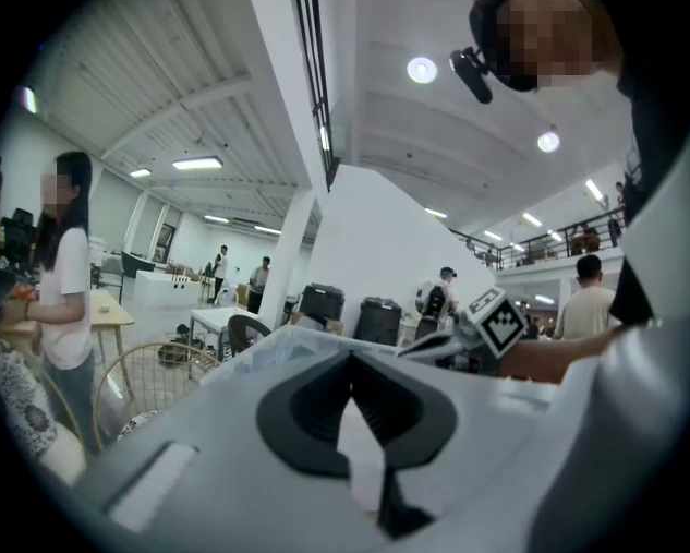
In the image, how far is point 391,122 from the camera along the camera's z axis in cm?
367.4

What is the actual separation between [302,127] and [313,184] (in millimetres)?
874

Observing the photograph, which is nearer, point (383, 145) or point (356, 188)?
point (356, 188)

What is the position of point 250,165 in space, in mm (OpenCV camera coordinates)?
(-1532, -1769, 2104)

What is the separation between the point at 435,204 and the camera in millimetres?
6645

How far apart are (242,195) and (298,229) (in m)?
2.46

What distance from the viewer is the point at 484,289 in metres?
3.03

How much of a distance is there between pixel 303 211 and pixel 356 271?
4.556ft

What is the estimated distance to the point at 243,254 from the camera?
4.93 metres

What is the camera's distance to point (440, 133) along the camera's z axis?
3465 millimetres

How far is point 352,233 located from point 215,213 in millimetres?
4610

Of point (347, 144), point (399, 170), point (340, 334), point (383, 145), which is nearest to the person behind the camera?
point (340, 334)

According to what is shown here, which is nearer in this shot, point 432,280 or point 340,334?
point 340,334

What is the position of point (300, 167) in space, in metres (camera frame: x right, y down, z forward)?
(-0.546, -1.314, 1.722)

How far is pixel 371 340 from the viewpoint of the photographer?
2.10m

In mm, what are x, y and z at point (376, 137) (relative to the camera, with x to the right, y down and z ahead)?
(1038, -4589, 4378)

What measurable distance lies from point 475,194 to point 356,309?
6.78m

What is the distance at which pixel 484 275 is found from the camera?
10.062 ft

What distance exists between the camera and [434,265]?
304.3 centimetres

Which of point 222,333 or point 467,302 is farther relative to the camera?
point 467,302

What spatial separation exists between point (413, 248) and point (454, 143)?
408.5 centimetres

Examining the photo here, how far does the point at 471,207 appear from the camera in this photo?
19.390 ft

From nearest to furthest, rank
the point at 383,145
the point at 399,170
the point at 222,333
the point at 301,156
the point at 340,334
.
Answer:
the point at 222,333, the point at 301,156, the point at 340,334, the point at 383,145, the point at 399,170
